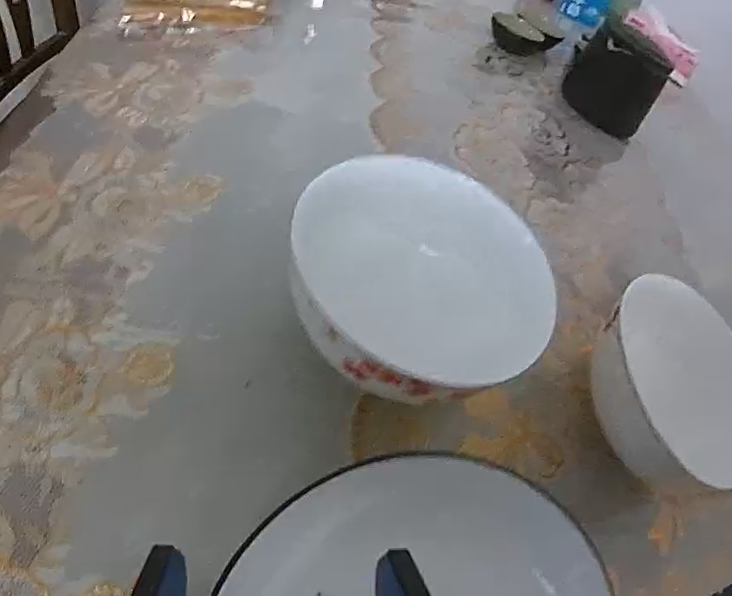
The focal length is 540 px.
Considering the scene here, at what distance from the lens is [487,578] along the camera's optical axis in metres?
0.209

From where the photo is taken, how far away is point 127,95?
349 millimetres

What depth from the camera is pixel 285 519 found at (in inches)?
7.00

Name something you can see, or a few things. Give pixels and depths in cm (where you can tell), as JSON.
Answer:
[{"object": "lace tablecloth", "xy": [90, 316]}, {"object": "black container", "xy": [616, 77], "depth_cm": 45.6}, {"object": "large white bowl", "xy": [682, 377], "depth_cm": 29.2}, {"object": "red-flowered bowl", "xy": [420, 283], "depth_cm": 28.2}]

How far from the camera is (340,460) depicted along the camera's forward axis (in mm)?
238

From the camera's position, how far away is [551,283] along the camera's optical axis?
0.818 ft

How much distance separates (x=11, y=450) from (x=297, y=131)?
0.892 ft

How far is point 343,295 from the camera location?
0.259m

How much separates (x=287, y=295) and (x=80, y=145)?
0.181 m

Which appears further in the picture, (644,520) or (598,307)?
(598,307)

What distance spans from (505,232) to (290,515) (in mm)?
176

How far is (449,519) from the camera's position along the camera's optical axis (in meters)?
0.208

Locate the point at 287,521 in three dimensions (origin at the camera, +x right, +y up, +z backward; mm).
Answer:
(-27, -80, -179)

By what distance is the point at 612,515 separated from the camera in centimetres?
26.3

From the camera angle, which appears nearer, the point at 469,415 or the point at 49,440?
the point at 49,440

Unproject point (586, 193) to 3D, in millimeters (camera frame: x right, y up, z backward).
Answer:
(187, 95, -422)

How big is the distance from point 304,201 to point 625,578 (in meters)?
0.260

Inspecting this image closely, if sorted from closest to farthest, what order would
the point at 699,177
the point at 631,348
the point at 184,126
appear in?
the point at 631,348 < the point at 184,126 < the point at 699,177
